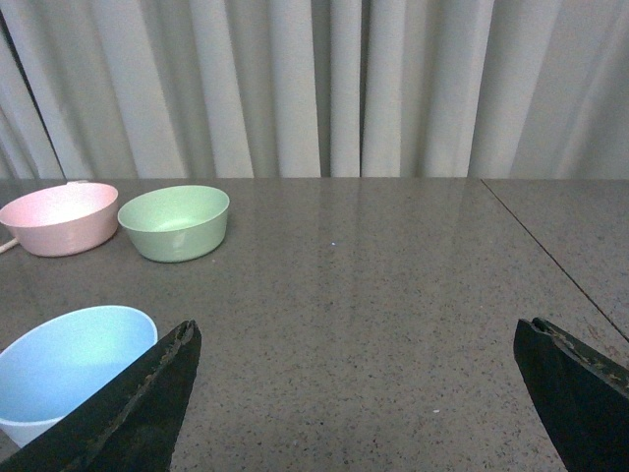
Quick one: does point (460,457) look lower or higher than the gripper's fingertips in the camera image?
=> lower
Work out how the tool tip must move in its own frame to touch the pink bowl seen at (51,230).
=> left 0.282 meters, down 0.123 meters, forward 0.276 meters
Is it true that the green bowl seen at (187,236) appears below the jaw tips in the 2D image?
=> no
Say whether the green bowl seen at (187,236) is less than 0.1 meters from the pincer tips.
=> no
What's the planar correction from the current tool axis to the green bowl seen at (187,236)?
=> left 0.138 meters, down 0.124 meters
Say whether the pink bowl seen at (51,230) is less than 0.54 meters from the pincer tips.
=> yes
